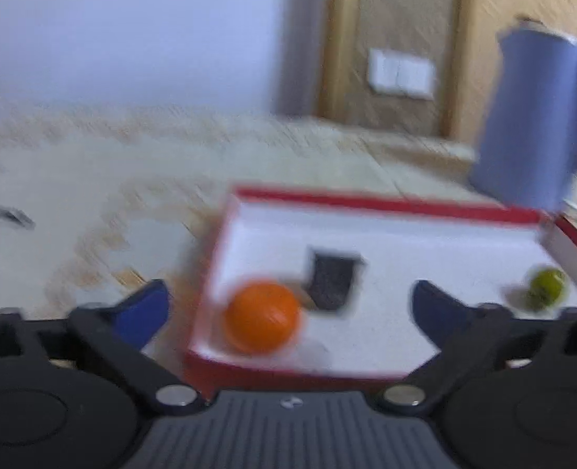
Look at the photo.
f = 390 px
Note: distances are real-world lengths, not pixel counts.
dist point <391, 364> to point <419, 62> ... 34.4 inches
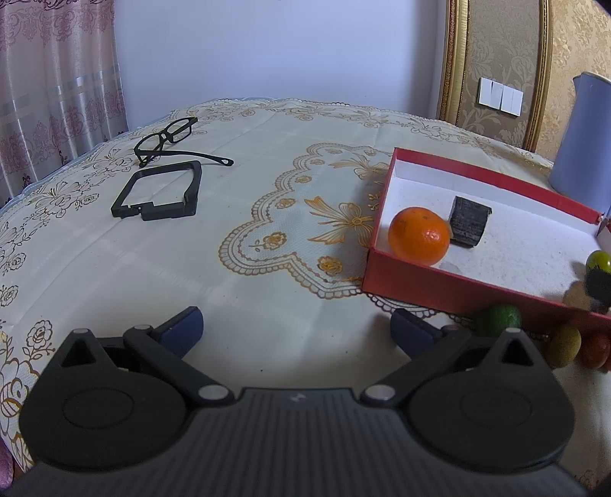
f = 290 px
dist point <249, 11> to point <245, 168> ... 31.6 inches
